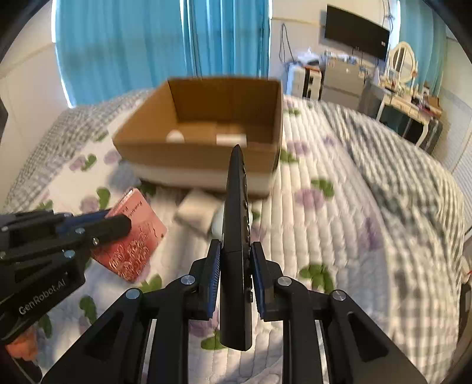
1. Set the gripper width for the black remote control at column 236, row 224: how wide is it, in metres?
0.015 m
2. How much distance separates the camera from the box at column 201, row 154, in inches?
7.9 in
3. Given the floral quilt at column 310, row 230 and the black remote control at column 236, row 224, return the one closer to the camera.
the black remote control
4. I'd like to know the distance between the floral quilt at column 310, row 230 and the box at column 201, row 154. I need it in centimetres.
16.2 cm
